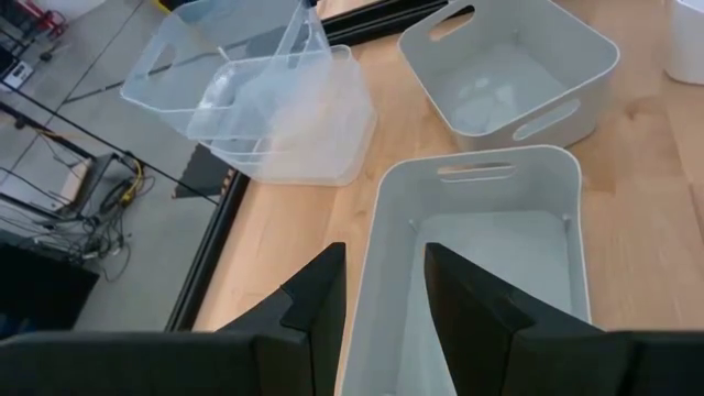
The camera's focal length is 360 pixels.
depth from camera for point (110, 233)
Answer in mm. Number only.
2254
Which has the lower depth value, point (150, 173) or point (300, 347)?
point (300, 347)
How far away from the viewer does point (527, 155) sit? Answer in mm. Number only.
249
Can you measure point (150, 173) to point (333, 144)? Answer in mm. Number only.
2462
